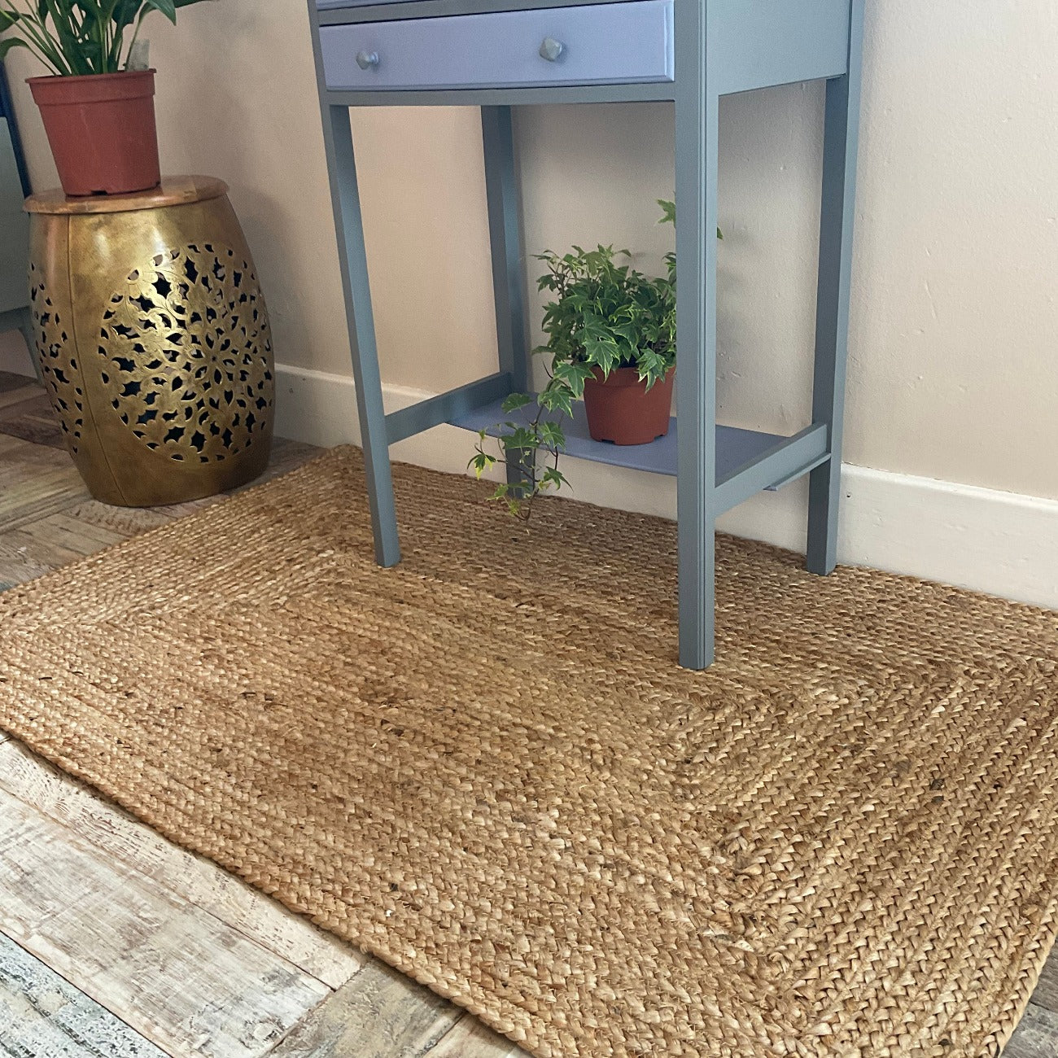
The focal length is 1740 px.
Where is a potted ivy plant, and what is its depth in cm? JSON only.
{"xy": [591, 367], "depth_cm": 209.2}
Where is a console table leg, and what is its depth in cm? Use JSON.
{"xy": [697, 337], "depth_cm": 186.8}
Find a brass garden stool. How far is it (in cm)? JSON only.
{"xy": [152, 338], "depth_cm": 240.4}
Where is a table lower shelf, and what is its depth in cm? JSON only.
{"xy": [631, 454], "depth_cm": 210.0}
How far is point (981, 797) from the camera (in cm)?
177.6
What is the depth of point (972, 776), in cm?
180.2
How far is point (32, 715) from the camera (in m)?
1.99
